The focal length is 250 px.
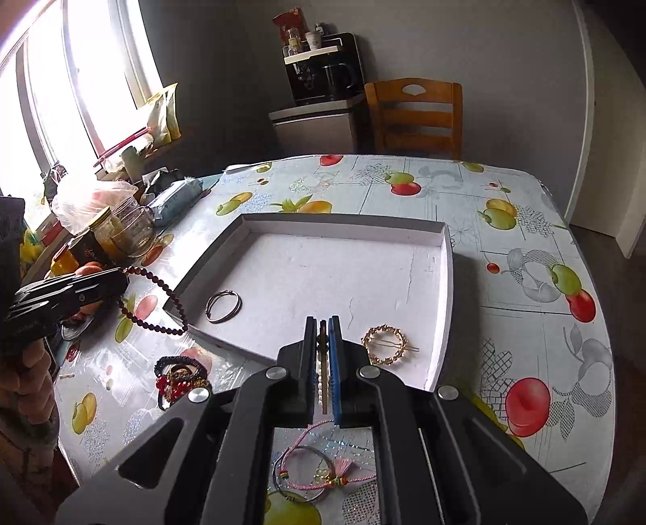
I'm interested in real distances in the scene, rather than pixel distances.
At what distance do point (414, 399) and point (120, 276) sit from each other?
19.4 cm

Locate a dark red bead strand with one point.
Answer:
[162, 299]

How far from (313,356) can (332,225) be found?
0.807ft

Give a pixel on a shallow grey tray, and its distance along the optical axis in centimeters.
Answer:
(343, 275), 28.3 centimeters

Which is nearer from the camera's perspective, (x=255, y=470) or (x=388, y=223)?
(x=255, y=470)

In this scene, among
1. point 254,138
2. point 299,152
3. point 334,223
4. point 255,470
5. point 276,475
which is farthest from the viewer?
point 254,138

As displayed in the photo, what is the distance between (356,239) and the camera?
0.32 meters

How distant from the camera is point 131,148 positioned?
61.9cm

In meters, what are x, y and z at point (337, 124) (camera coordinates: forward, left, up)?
(0.942, -0.076, 0.600)

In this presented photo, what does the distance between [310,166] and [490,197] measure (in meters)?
0.39

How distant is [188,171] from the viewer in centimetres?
98.6

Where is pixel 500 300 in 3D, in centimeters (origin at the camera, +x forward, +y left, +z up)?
(21.0, -19.1, -3.7)

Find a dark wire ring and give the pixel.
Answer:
[223, 306]

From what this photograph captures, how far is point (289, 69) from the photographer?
1.04 meters

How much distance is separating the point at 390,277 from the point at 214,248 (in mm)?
239

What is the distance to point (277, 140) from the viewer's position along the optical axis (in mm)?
1099

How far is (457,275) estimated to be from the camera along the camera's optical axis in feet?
0.81

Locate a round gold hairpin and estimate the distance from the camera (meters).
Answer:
(386, 344), 0.208 meters

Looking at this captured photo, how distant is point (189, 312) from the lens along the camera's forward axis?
28.7 cm

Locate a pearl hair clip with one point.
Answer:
(321, 372)

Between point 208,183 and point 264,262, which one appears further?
point 208,183

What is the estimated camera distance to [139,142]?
71.8 centimetres
